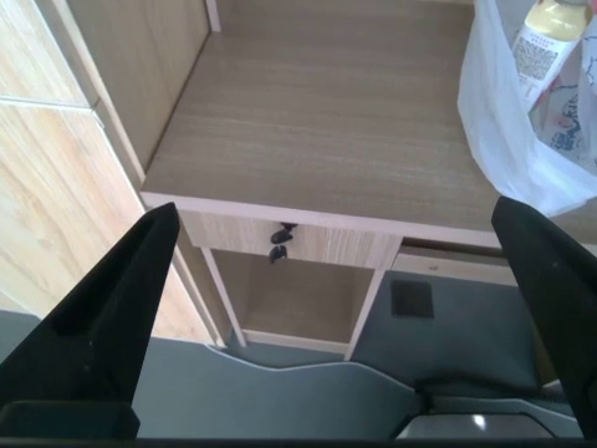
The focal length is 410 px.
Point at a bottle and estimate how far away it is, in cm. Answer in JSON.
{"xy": [546, 54], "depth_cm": 46.6}
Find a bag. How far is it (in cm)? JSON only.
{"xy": [554, 156], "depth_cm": 39.1}
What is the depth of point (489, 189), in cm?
49.2
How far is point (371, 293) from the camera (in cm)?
71.1
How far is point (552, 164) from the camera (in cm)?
39.5
